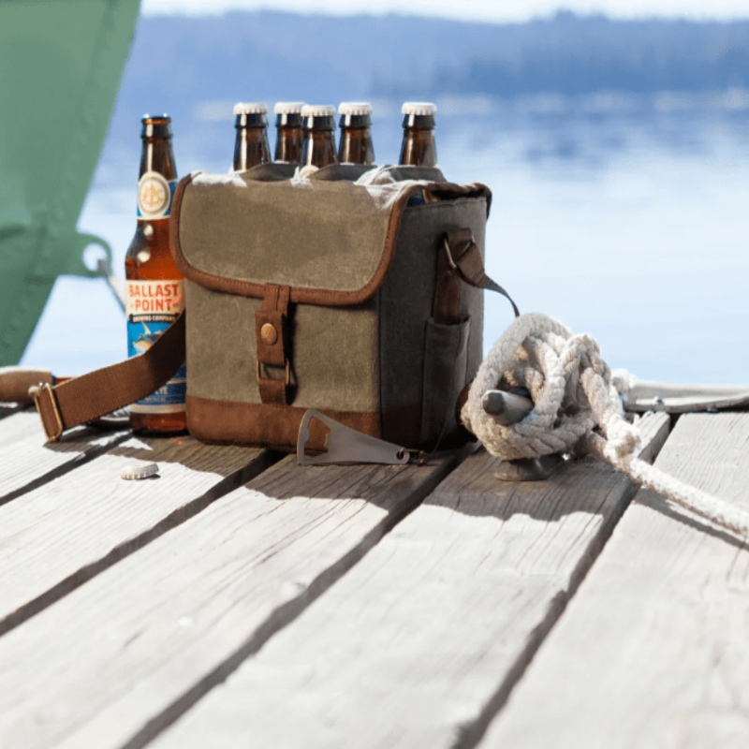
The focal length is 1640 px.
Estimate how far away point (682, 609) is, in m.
0.857
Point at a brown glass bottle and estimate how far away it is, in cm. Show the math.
Location: (155, 277)
Opposite edges: (153, 117), (158, 432)
Apparent size = √((158 - 153)² + (432 - 117)²) = 315 px
Physical size ≈ 22.8 cm
Depth = focal length × physical size / apparent size = 1640 × 22.8 / 315 = 118.7 cm
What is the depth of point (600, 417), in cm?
103.7
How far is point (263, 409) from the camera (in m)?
1.125
